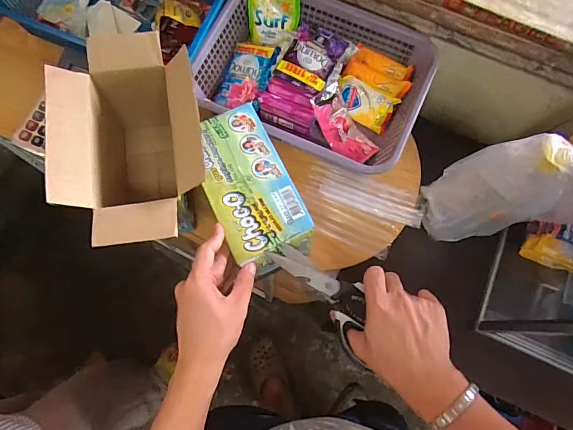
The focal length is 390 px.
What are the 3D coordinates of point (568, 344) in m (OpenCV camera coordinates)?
(0.427, 0.196, 0.597)

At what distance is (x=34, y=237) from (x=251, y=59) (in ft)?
3.551

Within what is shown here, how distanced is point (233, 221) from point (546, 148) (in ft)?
1.132

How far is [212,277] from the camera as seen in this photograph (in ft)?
1.425

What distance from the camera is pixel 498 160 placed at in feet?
1.453

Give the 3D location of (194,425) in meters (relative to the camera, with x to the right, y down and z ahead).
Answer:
(-0.085, 0.195, 0.365)

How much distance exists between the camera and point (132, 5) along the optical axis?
0.738 metres

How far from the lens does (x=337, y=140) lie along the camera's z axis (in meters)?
0.655

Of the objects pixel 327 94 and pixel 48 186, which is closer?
pixel 48 186

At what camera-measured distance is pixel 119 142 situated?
0.629 m

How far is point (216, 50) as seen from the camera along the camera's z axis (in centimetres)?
65.2

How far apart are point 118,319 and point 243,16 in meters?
1.106

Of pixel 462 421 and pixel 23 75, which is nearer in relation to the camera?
pixel 462 421

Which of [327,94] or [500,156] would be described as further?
[327,94]

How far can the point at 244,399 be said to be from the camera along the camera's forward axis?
4.022 ft

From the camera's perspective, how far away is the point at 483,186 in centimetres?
47.3

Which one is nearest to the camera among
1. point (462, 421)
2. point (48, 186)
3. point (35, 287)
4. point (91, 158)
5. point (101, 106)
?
point (462, 421)

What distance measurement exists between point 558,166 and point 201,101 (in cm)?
47.1

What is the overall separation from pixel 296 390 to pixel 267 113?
1005mm

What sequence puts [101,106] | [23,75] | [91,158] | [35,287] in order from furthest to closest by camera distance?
[35,287]
[23,75]
[101,106]
[91,158]

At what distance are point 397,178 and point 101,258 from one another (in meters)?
1.133

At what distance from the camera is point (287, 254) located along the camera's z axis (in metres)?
0.463

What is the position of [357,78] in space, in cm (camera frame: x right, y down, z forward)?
(11.8, -22.6, 65.2)
